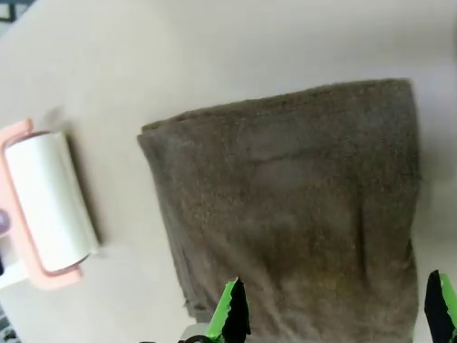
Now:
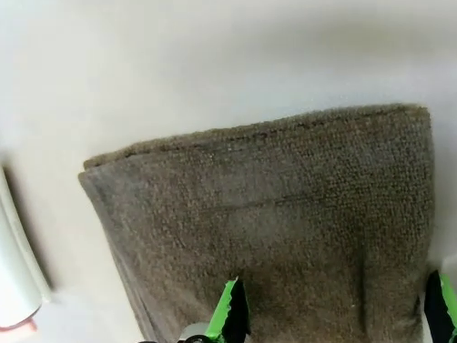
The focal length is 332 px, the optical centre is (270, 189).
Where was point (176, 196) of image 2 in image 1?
[216, 152]
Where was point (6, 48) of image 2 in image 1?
[73, 36]
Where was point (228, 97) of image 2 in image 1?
[258, 75]
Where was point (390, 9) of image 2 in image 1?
[380, 6]
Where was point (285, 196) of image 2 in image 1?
[300, 151]
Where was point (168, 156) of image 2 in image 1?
[211, 120]
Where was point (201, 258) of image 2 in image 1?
[233, 204]
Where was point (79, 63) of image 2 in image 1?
[140, 49]
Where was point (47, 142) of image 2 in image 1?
[109, 113]
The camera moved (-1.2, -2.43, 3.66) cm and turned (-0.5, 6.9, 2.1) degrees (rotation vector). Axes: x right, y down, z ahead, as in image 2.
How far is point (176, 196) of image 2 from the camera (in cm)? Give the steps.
Match in image 1: (216, 152)
Lens distortion: small
Without the rotation = (216, 152) rotated by (0.5, -6.9, -2.1) degrees = (172, 151)
Parallax in y = 151 − 196 = -45 px
Pixels from centre = 151 − 189 = -38 px
Depth = (focal length × move down − pixels from centre × move ahead) / parallax = (332 × (-2.43) − (-38) × 3.66) / (-45) = (-806.76 − (-139.08)) / (-45) = -667.68 / (-45) = 14.8 cm
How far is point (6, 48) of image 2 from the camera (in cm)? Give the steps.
Match in image 1: (73, 36)
Lens distortion: too large to triangulate
Depth by eye ≈ 15.4 cm
